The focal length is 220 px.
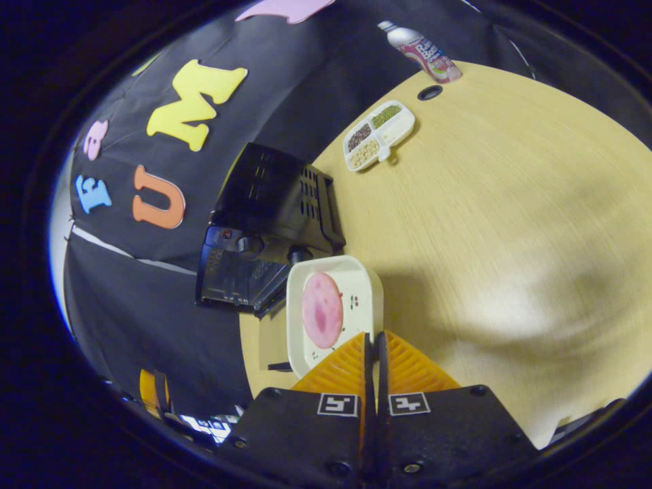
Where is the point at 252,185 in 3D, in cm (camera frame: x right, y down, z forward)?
(-10.8, -9.3, 28.8)

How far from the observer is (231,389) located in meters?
0.930

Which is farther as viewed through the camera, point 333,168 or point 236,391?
point 236,391

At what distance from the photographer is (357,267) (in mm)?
177

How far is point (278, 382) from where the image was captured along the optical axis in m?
0.430

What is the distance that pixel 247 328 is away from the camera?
70.5 cm

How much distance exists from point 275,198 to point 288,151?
0.414m

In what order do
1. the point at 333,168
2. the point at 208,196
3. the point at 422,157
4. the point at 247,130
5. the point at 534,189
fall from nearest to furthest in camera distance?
the point at 534,189 < the point at 422,157 < the point at 333,168 < the point at 247,130 < the point at 208,196

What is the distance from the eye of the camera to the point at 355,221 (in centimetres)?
32.5

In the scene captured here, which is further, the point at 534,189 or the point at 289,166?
the point at 289,166

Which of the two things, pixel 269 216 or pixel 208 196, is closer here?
pixel 269 216

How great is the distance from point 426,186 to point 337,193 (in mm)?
192

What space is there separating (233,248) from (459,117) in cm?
35.7

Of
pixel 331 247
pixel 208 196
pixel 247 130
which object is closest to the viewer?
pixel 331 247

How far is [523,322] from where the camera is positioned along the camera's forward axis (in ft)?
0.347

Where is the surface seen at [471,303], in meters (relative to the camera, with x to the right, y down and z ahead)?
(0.124, 0.060, 0.152)

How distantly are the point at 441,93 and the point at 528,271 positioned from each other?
13.24 inches

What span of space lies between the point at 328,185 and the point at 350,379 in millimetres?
400

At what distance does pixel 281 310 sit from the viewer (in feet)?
1.525

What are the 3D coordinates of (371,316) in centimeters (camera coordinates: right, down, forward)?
(2.9, 5.7, 14.0)

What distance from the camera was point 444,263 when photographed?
0.613 feet

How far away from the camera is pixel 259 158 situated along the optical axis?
338mm

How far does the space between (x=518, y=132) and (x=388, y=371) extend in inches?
10.89
